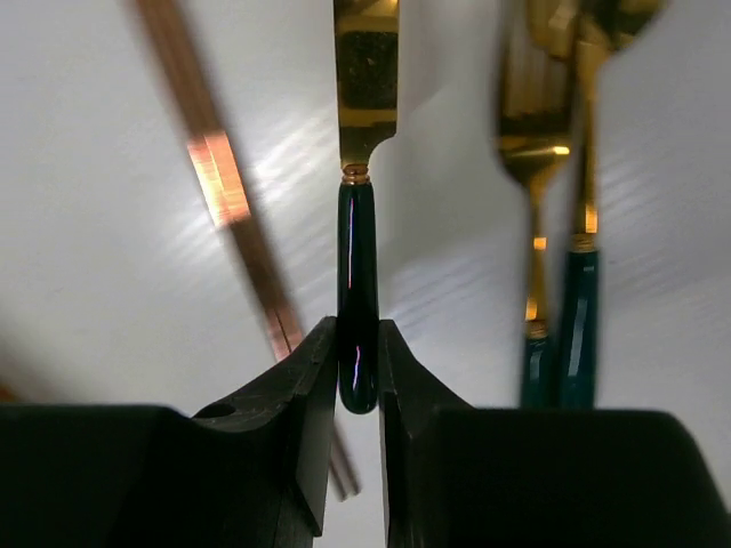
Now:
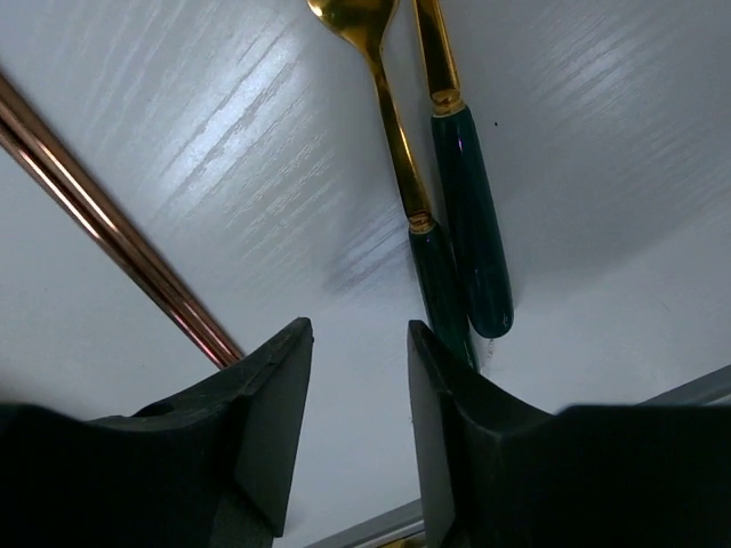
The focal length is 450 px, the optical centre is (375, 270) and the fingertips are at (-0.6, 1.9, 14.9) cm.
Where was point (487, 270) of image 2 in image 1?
[582, 377]
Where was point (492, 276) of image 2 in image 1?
[585, 382]
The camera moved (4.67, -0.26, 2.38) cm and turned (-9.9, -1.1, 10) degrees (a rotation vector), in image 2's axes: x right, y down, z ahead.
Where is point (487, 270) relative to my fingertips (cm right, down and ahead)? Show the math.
Same point in image 1: (582, 377)
Lens distortion: small
With the camera's turn undone = (582, 377) rotated by (9.9, 1.1, -10) degrees = (597, 261)
Disparity in x = 597 - 487 = 110 px
Pixels from centre = 597 - 375 = 222 px
Depth = (focal length * move right - pixels from centre * move ahead) / disparity = (450 * 4.67 - 222 * 2.38) / 110 = (2101.5 - 528.36) / 110 = 1573.14 / 110 = 14.3 cm
Right of the camera = (x - centre x) * depth / focal length = (487 - 375) * 14.3 / 450 = 3.6 cm
Down from the camera = (y - centre y) * depth / focal length = (270 - 270) * 14.3 / 450 = 0.0 cm
Offset = (right, down, depth) - fingertips = (3.6, 0.0, 14.3) - (-0.6, 1.9, 14.9) = (4.2, -1.9, -0.6) cm
Is that point where the fingertips would close? maybe
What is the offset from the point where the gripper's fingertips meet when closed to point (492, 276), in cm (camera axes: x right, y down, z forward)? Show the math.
Same point in image 1: (585, 382)
Lens distortion: small
With the camera's turn undone = (585, 382) rotated by (9.9, 1.1, -10) degrees = (601, 265)
Disparity in x = 601 - 492 = 109 px
Pixels from centre = 601 - 375 = 226 px
Depth = (focal length * move right - pixels from centre * move ahead) / disparity = (450 * 4.67 - 226 * 2.38) / 109 = (2101.5 - 537.88) / 109 = 1563.62 / 109 = 14.3 cm
Right of the camera = (x - centre x) * depth / focal length = (492 - 375) * 14.3 / 450 = 3.7 cm
Down from the camera = (y - centre y) * depth / focal length = (276 - 270) * 14.3 / 450 = 0.2 cm
Offset = (right, down, depth) - fingertips = (3.7, 0.2, 14.3) - (-0.6, 1.9, 14.9) = (4.3, -1.7, -0.6) cm
Is that point where the fingertips would close? maybe
